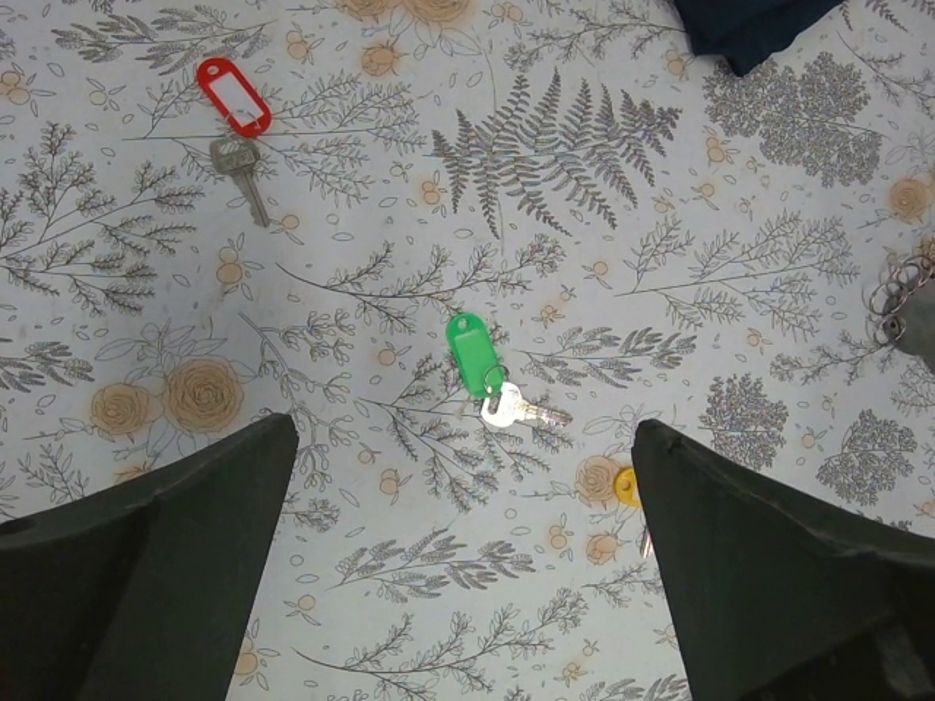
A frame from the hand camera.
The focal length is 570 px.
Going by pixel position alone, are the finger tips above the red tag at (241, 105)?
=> no
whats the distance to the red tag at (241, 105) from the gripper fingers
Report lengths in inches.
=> 9.8
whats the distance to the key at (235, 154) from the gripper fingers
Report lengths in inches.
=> 9.2
